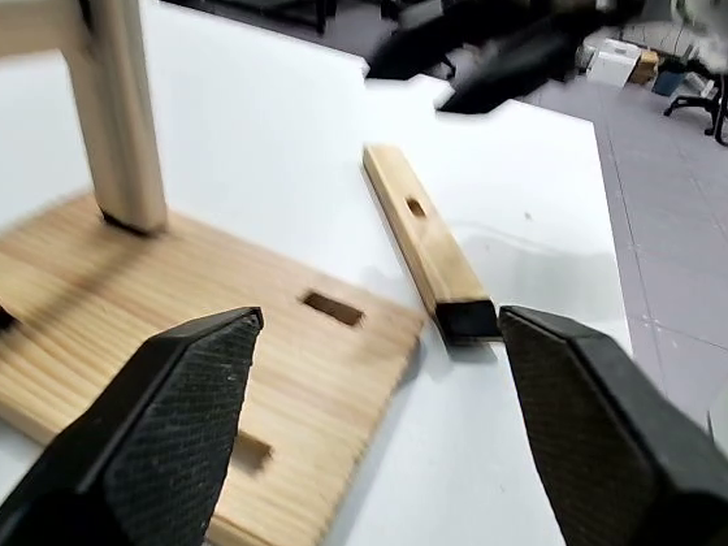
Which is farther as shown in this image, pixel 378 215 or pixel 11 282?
pixel 378 215

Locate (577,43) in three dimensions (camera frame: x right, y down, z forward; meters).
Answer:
(0.101, -0.109, 0.191)

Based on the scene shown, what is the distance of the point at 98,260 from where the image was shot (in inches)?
8.67

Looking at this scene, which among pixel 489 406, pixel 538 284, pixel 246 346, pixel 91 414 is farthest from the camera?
pixel 538 284

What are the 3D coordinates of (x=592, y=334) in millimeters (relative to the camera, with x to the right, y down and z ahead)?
(41, 11, 69)

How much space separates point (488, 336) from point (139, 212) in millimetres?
215

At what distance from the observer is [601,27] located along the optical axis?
7.81 inches

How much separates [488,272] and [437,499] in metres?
0.181

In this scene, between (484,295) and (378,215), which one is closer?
(484,295)

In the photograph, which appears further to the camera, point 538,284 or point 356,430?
point 538,284

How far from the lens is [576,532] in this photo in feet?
0.206

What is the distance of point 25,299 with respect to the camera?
19.5 cm

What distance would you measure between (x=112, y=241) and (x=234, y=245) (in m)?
0.067

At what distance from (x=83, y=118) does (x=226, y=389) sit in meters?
0.194

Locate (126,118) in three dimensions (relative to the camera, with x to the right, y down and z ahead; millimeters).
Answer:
(-116, -75, 199)

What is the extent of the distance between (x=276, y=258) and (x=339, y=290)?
46 millimetres

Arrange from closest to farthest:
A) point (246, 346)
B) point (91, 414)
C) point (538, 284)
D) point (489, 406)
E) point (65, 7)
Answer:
1. point (91, 414)
2. point (246, 346)
3. point (65, 7)
4. point (489, 406)
5. point (538, 284)

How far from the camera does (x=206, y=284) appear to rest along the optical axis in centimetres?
22.3

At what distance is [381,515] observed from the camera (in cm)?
17.2

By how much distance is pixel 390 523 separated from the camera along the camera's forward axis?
0.170 metres

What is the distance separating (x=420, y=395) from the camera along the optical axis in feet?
0.724

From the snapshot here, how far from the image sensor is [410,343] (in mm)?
217

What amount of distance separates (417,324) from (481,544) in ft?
0.360
